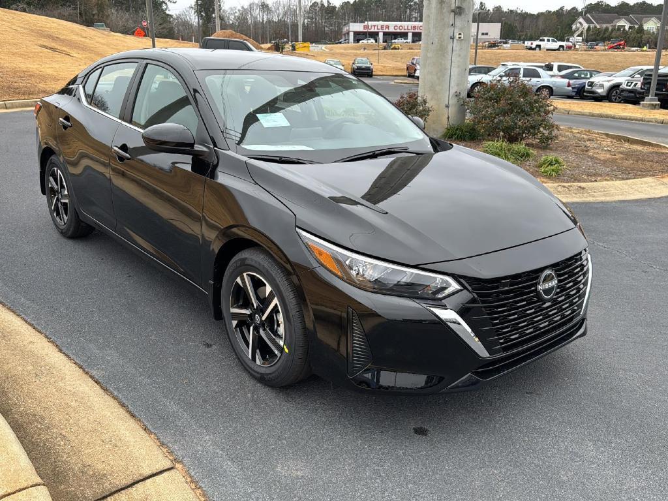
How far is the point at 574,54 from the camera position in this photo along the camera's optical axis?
59.0 m

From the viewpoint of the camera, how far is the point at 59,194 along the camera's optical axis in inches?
214

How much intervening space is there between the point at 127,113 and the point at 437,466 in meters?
3.14

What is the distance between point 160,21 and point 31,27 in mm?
43366

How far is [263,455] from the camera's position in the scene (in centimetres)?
274

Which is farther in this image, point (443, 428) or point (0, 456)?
point (443, 428)

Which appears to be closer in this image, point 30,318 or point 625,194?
point 30,318

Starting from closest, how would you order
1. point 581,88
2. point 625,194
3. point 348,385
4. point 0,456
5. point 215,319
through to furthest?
point 0,456, point 348,385, point 215,319, point 625,194, point 581,88

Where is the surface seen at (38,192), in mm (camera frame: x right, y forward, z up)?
(-3517, 7227, 688)

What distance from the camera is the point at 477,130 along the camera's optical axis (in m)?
10.6

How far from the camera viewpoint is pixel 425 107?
10500 millimetres

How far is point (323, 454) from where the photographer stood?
2771mm

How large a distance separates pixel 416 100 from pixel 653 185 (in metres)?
4.10

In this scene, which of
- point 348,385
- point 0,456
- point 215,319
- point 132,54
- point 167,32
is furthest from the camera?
point 167,32

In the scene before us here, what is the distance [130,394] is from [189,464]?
700 mm

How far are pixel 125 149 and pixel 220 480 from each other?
247 centimetres

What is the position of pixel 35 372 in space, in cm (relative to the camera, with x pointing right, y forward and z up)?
(-160, 326, -66)

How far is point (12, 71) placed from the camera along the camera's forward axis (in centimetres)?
2083

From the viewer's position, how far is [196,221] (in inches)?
137

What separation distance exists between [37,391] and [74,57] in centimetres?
2816

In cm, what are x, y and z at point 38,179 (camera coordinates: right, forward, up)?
(-390, 801, 94)

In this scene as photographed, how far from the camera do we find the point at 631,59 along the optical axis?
52.8 metres

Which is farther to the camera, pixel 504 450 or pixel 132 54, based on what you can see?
pixel 132 54
